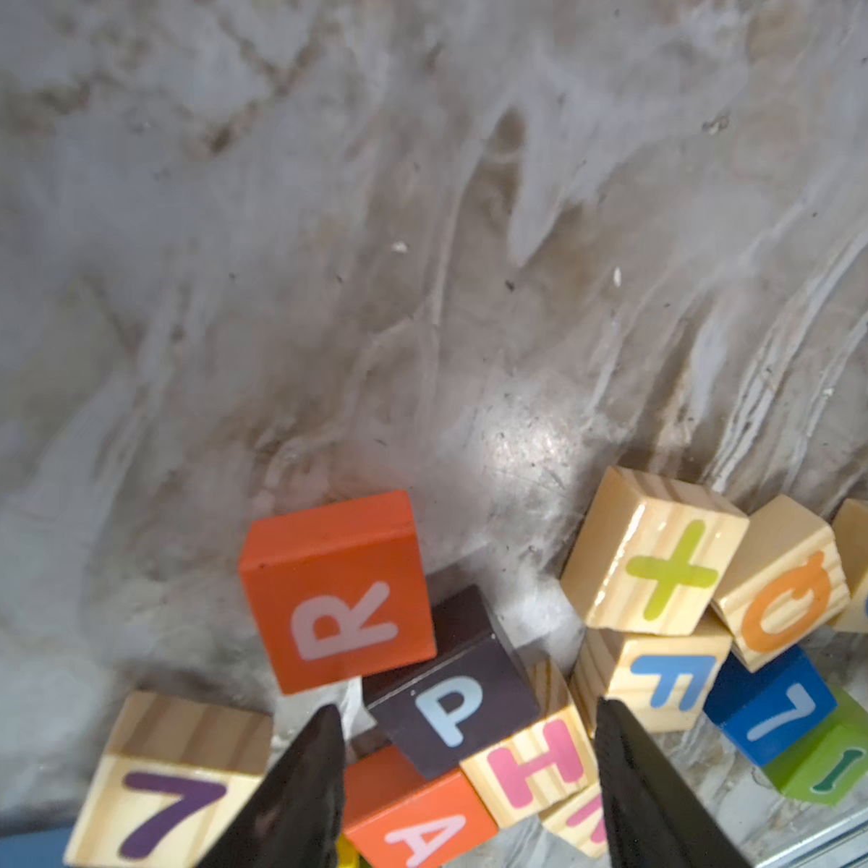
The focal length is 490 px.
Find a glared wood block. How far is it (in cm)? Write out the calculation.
Position in the image: (659, 537)
Edge pixels: (580, 529), (715, 586)
Apparent span = √((715 − 580)² + (586 − 529)²) = 147 px
Physical span ≈ 3.2 cm
Depth = focal length × physical span ÷ apparent span = 490 × 3.2 ÷ 147 = 10.7 cm
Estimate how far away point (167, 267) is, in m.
0.074
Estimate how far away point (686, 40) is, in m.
0.078
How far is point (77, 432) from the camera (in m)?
0.080
